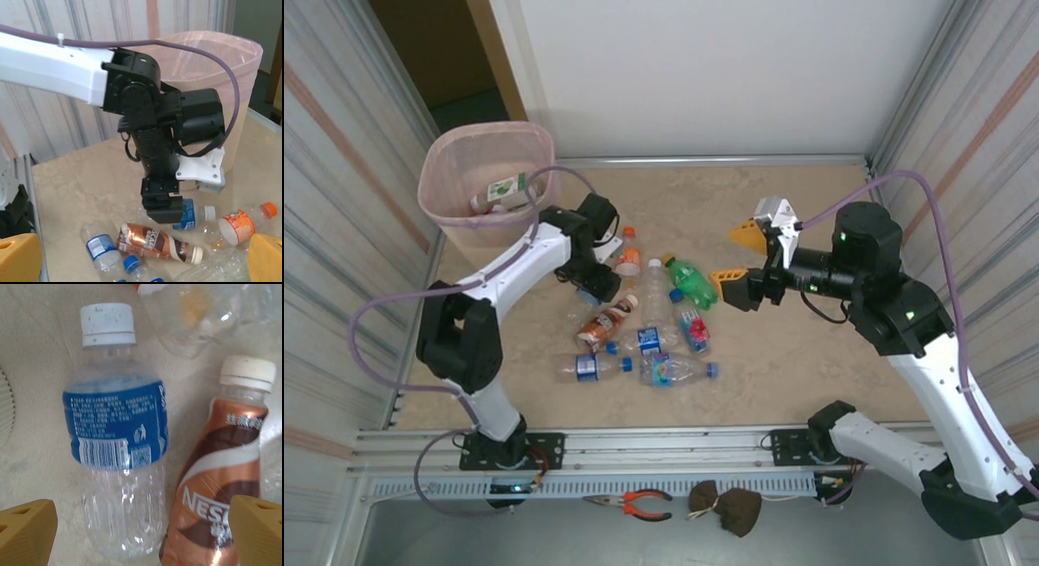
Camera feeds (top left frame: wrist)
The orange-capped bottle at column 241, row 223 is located 44 cm from the end effector's fingertips.
